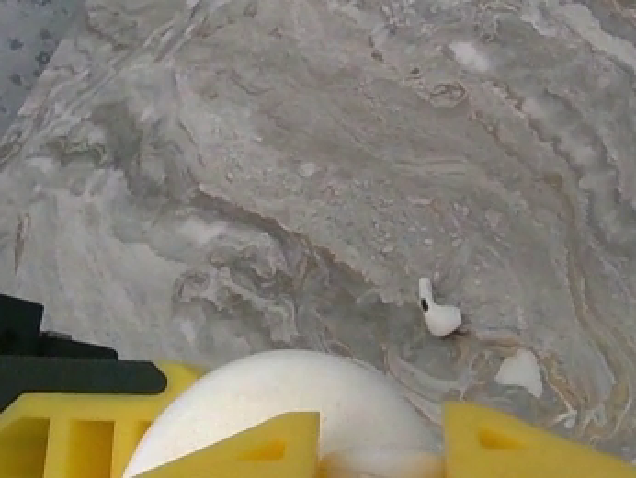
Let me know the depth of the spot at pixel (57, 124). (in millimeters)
610mm
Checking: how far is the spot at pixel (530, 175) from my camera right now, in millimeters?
340mm
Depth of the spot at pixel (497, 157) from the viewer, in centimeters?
35cm
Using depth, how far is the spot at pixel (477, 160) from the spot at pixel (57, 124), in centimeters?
39cm
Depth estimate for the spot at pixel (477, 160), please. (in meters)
0.36m
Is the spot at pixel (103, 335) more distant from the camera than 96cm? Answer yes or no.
no
